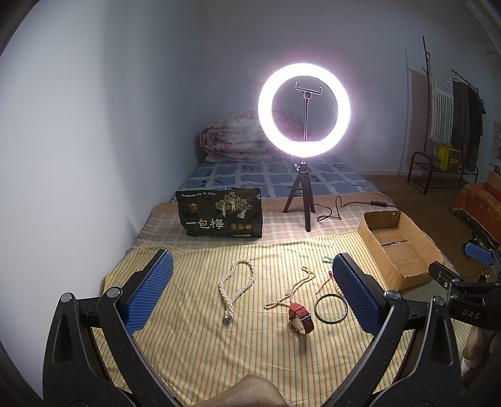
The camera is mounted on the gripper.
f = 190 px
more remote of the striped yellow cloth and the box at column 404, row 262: The box
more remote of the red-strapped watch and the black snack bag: The black snack bag
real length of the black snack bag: 23.8 centimeters
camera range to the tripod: 54.7 centimeters
